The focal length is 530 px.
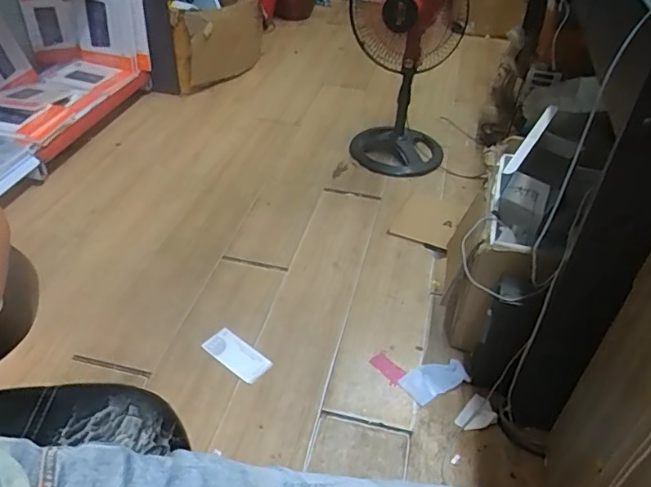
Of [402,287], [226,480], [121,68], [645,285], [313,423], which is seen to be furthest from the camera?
[121,68]

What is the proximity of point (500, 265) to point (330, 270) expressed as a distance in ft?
1.666

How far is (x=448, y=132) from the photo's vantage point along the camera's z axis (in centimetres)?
189.4

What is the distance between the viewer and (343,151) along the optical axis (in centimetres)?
179.6

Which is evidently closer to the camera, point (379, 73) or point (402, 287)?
point (402, 287)

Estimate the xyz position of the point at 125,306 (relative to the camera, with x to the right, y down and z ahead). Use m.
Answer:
(-0.490, 0.153, 1.310)

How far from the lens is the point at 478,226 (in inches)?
42.58

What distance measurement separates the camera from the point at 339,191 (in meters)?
1.692

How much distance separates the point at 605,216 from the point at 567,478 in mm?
431

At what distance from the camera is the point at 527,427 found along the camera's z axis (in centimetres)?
105.0

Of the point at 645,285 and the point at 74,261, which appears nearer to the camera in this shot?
the point at 645,285

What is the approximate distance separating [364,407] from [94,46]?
1.721 m

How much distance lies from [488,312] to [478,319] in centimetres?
4.6

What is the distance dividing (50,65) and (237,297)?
1327mm

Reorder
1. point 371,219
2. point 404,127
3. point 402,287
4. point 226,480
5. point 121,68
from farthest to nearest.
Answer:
point 121,68, point 404,127, point 371,219, point 402,287, point 226,480

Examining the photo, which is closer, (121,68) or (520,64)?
(520,64)

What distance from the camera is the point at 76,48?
2.063 m

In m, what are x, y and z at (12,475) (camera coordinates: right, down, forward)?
(-0.207, 0.154, 0.354)

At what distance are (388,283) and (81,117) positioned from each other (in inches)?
46.75

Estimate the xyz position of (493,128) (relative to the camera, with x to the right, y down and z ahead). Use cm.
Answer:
(58.6, -40.1, 186.5)

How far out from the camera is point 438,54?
1.464m

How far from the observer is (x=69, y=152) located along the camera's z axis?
5.733 feet

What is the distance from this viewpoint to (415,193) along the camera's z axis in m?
1.676
